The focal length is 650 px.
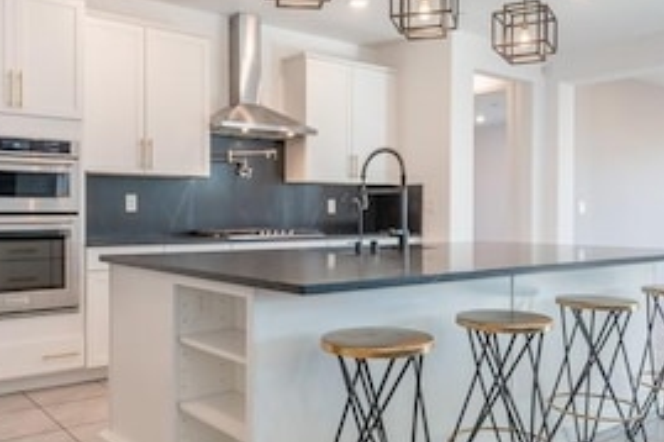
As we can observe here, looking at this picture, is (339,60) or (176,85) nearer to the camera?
(176,85)

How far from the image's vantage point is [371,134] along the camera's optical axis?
556 cm

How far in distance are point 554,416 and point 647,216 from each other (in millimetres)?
5671

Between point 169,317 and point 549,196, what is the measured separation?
187 inches

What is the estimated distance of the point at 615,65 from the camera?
5809 millimetres

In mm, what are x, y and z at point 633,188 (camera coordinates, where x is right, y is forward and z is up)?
(3538, 7676, 382)

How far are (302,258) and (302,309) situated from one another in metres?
0.52

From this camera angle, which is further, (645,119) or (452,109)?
(645,119)

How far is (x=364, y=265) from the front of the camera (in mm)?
2277

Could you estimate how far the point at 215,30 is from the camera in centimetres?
490

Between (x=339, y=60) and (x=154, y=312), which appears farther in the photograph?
(x=339, y=60)

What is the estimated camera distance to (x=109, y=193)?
4.43 m

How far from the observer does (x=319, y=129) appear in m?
5.19

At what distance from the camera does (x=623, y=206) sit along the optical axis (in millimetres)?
7572

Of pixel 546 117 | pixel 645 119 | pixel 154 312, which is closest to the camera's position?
pixel 154 312

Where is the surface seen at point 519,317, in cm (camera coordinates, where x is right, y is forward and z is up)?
(64, 223, -33)

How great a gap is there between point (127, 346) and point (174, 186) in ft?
7.43

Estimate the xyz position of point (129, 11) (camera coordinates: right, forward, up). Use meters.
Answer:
(-1.43, 4.50, 1.48)

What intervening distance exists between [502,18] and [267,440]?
2.35 m

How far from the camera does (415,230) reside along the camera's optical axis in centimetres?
578

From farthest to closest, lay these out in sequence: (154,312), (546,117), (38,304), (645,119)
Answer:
(645,119) > (546,117) > (38,304) > (154,312)

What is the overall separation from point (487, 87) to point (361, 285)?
18.5 feet

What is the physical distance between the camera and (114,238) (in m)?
4.19
